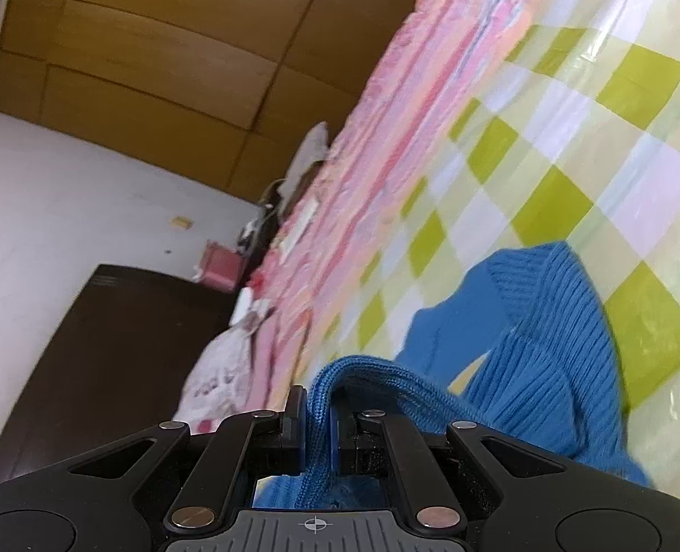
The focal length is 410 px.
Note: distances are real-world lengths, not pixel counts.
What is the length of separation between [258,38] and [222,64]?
0.758ft

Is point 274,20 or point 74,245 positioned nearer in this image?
point 74,245

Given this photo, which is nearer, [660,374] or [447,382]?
[660,374]

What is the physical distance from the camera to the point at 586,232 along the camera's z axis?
211 millimetres

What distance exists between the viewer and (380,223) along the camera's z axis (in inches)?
22.25

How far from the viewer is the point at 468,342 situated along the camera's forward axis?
0.870 ft

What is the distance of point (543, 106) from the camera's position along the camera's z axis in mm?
280

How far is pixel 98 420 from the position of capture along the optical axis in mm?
1010

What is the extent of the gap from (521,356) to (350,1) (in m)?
2.091

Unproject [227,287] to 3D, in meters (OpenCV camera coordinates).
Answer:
(-0.444, 0.045, 1.625)

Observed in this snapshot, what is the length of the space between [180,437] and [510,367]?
0.572 feet

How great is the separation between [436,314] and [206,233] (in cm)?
193.0

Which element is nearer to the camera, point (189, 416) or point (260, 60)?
point (189, 416)

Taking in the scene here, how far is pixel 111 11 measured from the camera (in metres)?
1.670

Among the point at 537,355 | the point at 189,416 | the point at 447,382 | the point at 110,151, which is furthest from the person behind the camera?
the point at 110,151

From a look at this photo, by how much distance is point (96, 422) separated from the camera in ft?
3.284

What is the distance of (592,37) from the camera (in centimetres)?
23.9

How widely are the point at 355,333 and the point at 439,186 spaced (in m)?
0.193

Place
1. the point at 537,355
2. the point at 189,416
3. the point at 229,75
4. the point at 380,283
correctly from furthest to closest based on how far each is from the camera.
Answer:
the point at 229,75
the point at 189,416
the point at 380,283
the point at 537,355

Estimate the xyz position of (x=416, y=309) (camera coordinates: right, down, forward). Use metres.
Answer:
(0.069, 0.029, 0.370)

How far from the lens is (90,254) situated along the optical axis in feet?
5.197

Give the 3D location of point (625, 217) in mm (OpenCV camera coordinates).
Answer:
(153, -33, 185)

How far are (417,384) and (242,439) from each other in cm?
7.4
